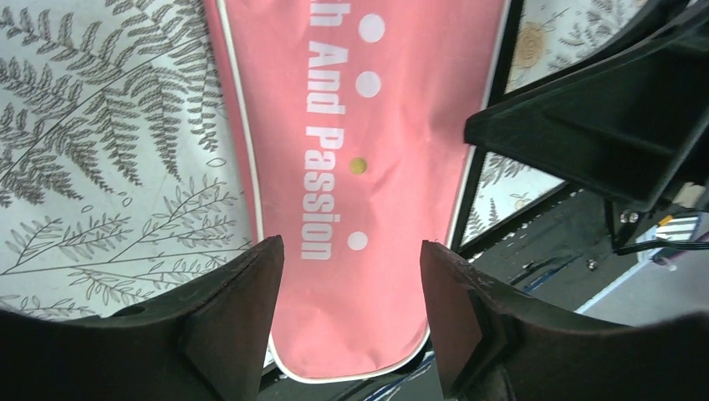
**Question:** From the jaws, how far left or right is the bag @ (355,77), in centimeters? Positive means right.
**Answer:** 0.2

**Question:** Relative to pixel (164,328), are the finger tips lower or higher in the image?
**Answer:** higher

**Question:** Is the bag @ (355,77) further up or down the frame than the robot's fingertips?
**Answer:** up

